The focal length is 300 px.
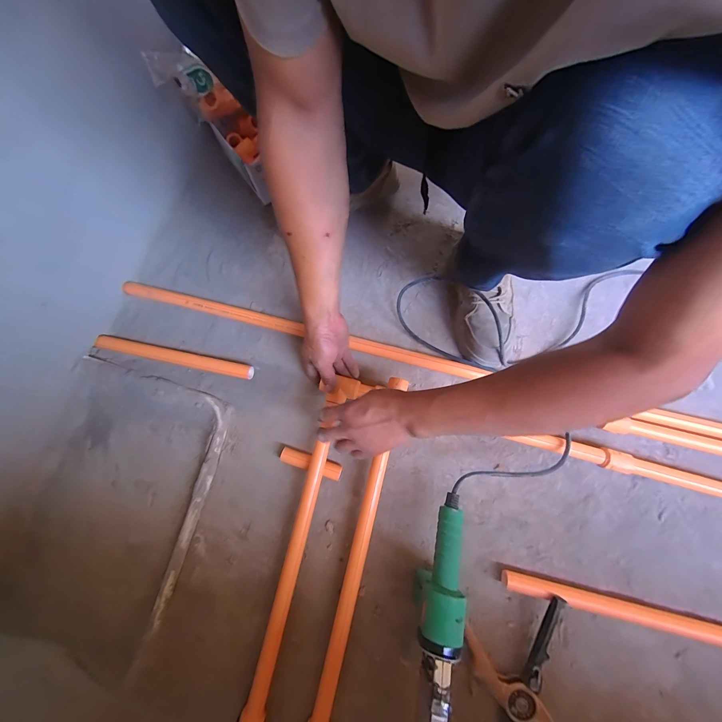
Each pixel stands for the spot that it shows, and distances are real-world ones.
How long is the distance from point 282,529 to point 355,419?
26.9cm

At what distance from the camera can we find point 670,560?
0.50 metres

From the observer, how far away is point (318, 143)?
323 millimetres

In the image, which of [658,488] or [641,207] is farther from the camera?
[658,488]

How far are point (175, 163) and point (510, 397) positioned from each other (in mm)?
808

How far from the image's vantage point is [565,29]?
0.473ft

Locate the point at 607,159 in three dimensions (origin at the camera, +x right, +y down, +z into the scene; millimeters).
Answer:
(129, -105, 159)

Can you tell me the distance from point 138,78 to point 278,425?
2.256 ft

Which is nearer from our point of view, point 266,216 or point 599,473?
point 599,473

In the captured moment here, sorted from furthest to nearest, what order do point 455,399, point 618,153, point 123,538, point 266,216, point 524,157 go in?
point 266,216
point 123,538
point 455,399
point 524,157
point 618,153

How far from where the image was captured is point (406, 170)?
62.0 centimetres

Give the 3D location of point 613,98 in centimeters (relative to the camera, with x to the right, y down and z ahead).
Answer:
(12.1, -12.6, 14.6)

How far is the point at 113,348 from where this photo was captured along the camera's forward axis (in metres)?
0.60

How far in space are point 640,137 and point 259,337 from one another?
579mm

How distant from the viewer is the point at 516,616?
474 mm

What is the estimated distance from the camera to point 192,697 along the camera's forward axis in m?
0.43

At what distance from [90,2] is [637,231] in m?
0.80

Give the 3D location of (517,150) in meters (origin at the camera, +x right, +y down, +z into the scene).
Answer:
(0.100, -0.135, 0.194)

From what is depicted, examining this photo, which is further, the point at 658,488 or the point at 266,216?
the point at 266,216

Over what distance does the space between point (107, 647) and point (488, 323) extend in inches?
31.19

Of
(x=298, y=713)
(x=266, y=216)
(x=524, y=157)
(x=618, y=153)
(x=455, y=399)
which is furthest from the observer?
(x=266, y=216)

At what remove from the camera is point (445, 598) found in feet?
1.29

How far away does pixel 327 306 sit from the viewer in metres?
0.45
